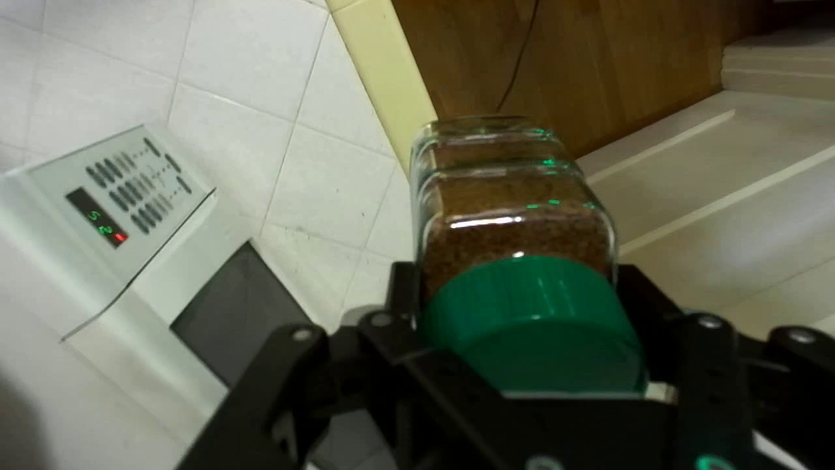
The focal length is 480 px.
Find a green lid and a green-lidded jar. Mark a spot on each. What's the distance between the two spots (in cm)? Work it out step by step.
Green lid: pixel (526, 314), depth ≈ 12.8 cm
Green-lidded jar: pixel (517, 240), depth ≈ 14.6 cm
Difference in the image plane ≈ 2.0 cm
Depth difference = 14.6 − 12.8 = 1.8 cm
Straight-line distance = √(difference in the image plane² + depth difference²) = √(2.0² + 1.8²) = 2.7 cm
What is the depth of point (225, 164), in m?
0.471
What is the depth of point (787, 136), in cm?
118.4
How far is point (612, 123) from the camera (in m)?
1.447
